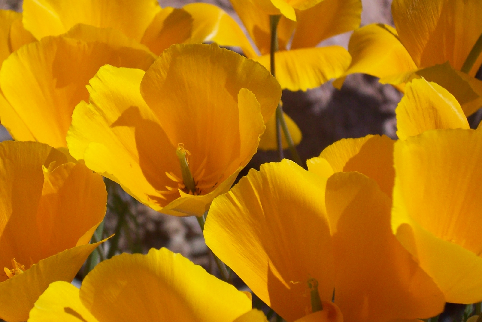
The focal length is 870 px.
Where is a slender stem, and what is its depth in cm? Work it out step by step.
Position in the image: (273, 67)
Edges: (273, 14), (280, 160)
Size in the image = √((280 − 273)² + (160 − 14)²) = 146 px
Physical size ≈ 4.2 cm
Depth = focal length × physical size / size in the image = 870 × 4.2 / 146 = 25.0 cm
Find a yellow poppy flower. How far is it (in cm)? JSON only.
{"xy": [330, 271], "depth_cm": 19.5}
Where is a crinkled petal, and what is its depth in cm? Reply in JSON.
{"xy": [166, 315], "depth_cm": 18.0}
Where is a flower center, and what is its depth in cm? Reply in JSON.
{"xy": [319, 318], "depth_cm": 18.6}
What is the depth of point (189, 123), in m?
0.225
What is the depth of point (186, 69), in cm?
21.0
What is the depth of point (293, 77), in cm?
24.8
